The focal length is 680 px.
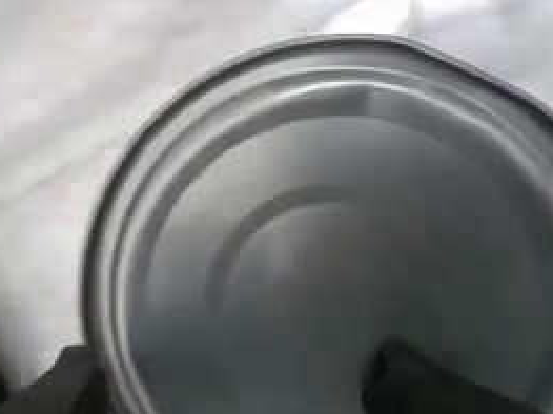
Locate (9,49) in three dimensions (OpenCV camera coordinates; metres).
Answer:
(-0.059, -0.035, 0.147)

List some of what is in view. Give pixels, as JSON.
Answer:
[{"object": "silver-topped tin", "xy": [362, 291]}]

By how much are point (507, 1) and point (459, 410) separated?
80 mm

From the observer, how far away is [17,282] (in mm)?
152

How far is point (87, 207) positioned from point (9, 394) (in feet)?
0.168

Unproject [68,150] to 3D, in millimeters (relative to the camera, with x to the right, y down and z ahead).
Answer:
(-46, -13, 147)

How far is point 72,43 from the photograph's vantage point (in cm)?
14.4

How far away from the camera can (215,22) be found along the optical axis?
5.49 inches

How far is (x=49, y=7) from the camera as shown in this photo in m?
0.144

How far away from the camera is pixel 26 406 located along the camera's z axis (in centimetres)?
7.7

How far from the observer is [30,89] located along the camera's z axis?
14.7 cm

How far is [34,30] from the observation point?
0.477ft

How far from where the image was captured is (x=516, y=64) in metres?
0.132
